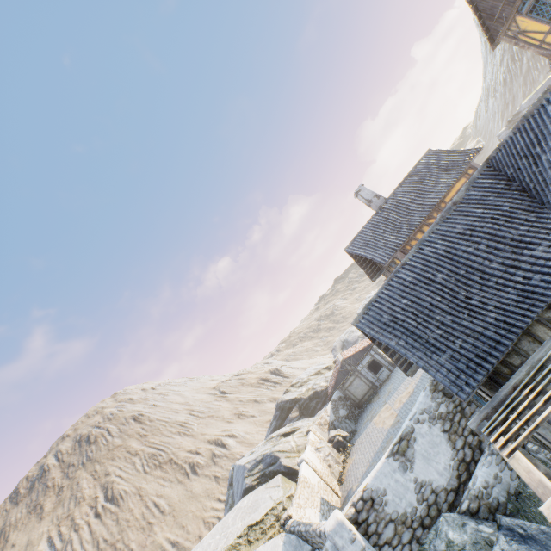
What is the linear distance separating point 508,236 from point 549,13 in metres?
13.8

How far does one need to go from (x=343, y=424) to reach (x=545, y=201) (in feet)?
80.7

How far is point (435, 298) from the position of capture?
27.7ft

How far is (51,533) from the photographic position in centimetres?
4859

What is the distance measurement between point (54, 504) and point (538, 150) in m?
86.9

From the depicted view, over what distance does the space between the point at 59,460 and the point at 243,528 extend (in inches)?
3089

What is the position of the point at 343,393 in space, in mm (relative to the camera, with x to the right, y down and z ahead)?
(7158, 12290, 28812)

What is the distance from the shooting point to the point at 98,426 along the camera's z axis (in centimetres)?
7212

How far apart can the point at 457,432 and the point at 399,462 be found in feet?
7.39

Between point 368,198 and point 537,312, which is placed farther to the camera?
point 368,198

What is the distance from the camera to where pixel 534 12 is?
530 inches

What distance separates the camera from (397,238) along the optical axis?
17953mm

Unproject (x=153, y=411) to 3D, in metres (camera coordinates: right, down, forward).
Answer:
(-31.81, 35.41, 71.94)

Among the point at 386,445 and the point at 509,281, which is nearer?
the point at 509,281

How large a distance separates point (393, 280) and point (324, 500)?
575 inches

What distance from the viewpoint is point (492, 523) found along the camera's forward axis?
291 inches

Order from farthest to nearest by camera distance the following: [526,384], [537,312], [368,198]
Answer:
[368,198] > [537,312] > [526,384]

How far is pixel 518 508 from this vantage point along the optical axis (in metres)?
7.49

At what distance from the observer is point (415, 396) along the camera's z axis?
62.3 feet

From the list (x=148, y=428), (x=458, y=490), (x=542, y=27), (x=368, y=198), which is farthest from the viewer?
(x=148, y=428)

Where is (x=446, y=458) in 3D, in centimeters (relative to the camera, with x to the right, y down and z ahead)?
(557, 597, 898)

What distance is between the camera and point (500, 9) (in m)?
14.3

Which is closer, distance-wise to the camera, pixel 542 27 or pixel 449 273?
pixel 449 273
